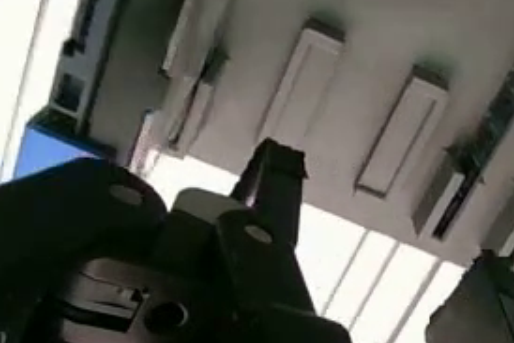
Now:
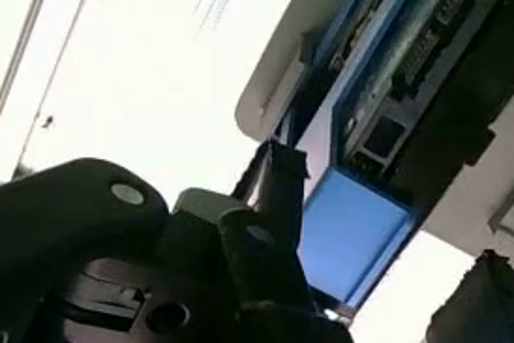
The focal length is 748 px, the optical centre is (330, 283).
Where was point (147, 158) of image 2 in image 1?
hidden
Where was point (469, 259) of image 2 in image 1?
[347, 223]
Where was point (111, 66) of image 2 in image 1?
out of view
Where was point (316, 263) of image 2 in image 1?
hidden
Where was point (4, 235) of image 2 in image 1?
on the gripper
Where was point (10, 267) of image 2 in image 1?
on the gripper
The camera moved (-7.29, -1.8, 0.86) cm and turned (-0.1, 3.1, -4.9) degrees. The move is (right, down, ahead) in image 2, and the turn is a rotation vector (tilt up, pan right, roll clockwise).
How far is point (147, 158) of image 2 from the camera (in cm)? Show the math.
Same point in image 1: hidden, so can't triangulate
Depth by eye ≈ 32.0 cm
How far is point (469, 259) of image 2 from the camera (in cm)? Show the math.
Same point in image 1: (347, 223)
Lens distortion: small
Without the rotation = (347, 223) rotated by (0.1, -3.1, 4.9) degrees = (312, 222)
Shift in x = 312 - 469 = -157 px
Pixels from centre = 312 - 330 = -18 px
Depth = (focal length · move right - pixels from centre · move ahead) / shift = (748 · (-7.29) - (-18) · 0.86) / (-157) = (-5452.92 - (-15.48)) / (-157) = -5437.44 / (-157) = 34.6 cm
